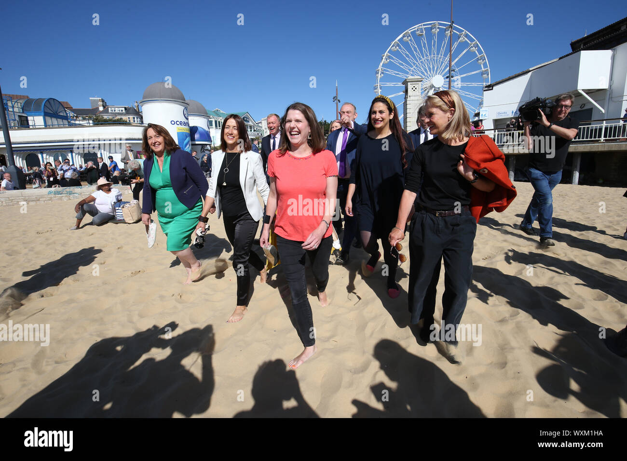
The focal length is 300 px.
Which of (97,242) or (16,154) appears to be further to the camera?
(16,154)

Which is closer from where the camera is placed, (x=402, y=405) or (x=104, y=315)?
(x=402, y=405)

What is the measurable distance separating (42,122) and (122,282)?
4610 centimetres

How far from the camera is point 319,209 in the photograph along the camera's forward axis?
2531 millimetres

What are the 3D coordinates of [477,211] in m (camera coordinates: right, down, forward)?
(1.18, -0.13, 2.18)

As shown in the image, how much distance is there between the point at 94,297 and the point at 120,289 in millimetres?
275

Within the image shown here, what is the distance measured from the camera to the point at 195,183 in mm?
3828

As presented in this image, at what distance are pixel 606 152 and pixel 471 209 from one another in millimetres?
16389

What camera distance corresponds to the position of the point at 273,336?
2816 mm

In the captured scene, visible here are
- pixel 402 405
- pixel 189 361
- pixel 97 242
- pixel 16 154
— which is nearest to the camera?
pixel 402 405

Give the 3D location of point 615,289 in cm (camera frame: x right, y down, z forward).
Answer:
(314, 61, 315)

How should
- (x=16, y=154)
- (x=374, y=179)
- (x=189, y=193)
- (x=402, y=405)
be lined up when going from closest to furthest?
(x=402, y=405)
(x=374, y=179)
(x=189, y=193)
(x=16, y=154)

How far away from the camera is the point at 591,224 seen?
18.0 feet

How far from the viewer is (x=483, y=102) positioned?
27.2 meters

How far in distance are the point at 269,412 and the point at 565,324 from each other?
2.60m

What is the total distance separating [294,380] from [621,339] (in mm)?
2475

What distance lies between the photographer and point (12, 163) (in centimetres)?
1286

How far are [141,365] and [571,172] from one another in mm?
17232

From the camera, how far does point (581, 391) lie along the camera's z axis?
2.00m

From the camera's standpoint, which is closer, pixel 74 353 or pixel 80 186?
pixel 74 353

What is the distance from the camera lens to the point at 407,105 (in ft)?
50.0

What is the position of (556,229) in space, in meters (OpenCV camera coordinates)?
(4.29, -0.01, 5.34)

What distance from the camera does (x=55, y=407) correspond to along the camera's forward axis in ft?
6.97
